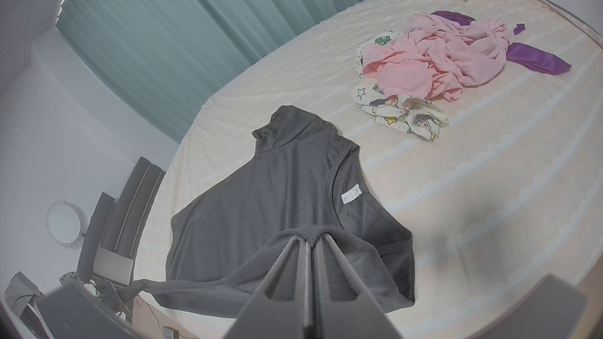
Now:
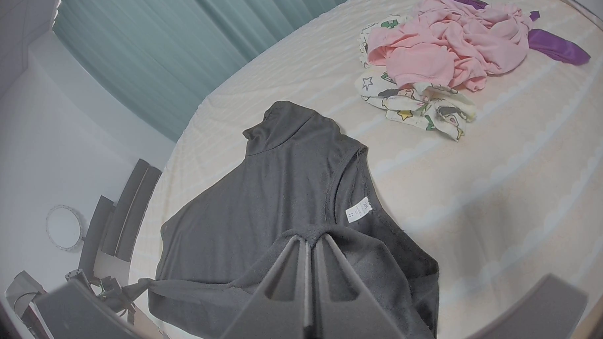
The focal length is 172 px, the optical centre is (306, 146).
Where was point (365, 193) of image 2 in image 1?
[357, 181]
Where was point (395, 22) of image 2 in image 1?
[388, 38]
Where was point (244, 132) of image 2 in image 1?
[253, 132]
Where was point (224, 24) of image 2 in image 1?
[228, 27]
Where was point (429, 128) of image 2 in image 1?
[409, 131]
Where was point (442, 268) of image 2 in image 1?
[416, 239]
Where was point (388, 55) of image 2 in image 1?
[379, 69]
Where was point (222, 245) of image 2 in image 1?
[235, 230]
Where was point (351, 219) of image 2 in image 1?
[345, 201]
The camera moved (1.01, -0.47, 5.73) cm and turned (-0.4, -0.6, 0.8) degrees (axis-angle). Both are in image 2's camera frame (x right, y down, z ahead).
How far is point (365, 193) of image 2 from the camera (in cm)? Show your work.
Same point in image 1: (357, 181)
Lens distortion: small
Corrected for the turn = (357, 181) rotated by (0.4, 0.6, -0.8) degrees = (359, 179)
Parallax in y = 179 − 193 = -14 px
Pixels from centre = 179 − 146 = 33 px
Depth = (focal length × move down − pixels from centre × move ahead) / parallax = (172 × (-0.47) − 33 × 5.73) / (-14) = (-80.84 − 189.09) / (-14) = -269.93 / (-14) = 19.3 cm
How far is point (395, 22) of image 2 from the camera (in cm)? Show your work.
Same point in image 1: (388, 38)
Lens distortion: too large to triangulate
Depth ≈ 28.3 cm
